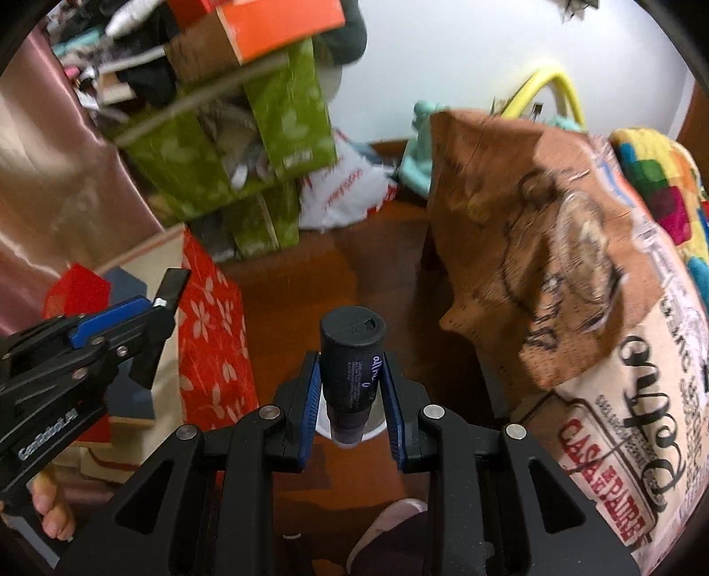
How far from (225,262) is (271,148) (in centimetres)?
50.1

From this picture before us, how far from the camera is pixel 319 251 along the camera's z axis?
0.834m

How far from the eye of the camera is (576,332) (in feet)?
0.770

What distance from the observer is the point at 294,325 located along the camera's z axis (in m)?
0.729

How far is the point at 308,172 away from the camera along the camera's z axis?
525 millimetres

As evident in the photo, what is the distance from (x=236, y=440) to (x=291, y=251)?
811 mm

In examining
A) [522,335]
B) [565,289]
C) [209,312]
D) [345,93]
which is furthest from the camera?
[345,93]

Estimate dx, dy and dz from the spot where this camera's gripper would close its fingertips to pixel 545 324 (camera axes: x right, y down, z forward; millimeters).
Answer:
(235, 0, 129)

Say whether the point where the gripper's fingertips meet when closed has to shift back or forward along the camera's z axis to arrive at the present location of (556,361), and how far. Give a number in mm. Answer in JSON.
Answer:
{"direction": "forward", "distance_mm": 116}

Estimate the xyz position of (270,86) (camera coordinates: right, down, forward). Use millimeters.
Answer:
(-125, -344, 346)

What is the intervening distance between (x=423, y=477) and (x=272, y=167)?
29.80 inches

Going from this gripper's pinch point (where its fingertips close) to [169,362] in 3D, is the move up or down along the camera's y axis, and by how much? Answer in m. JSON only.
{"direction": "down", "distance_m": 0.075}

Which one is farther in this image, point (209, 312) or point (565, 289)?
point (209, 312)

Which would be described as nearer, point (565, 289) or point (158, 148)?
point (565, 289)

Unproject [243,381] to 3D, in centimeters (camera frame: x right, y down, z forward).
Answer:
(-24.0, 20.9, 59.2)

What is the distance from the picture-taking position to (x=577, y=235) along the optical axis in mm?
217

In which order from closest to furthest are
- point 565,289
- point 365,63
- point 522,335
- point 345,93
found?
point 565,289, point 522,335, point 365,63, point 345,93

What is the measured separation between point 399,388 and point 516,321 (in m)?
0.286

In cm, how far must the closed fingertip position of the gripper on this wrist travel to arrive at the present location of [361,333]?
3.6

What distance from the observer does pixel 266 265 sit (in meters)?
0.829

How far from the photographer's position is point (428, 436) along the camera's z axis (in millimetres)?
70

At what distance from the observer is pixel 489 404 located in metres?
0.574

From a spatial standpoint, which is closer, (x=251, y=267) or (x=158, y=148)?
(x=158, y=148)

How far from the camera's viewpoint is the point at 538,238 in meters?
0.241

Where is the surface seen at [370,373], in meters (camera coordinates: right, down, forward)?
(0.010, 0.032, 0.106)

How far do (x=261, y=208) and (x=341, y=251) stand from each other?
0.275 metres

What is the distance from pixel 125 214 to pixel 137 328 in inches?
21.27
